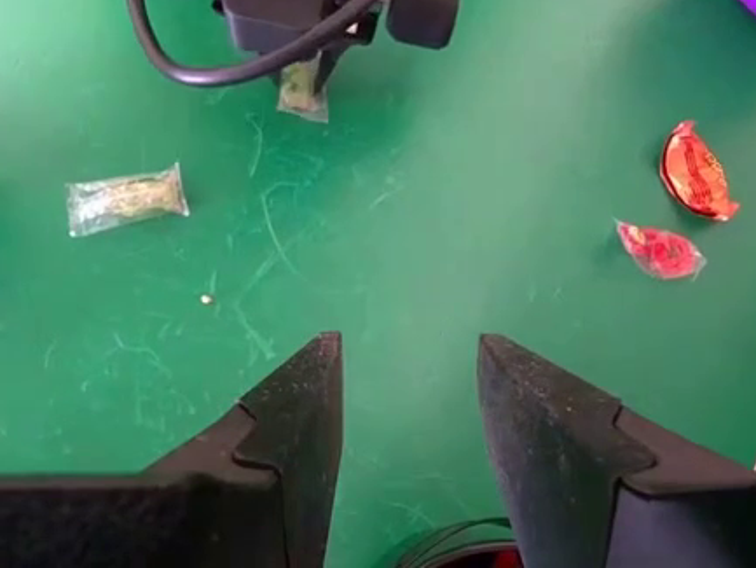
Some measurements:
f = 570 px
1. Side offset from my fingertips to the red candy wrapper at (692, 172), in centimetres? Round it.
Right by 23 centimetres
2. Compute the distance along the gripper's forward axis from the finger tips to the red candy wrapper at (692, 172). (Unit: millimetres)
306 millimetres
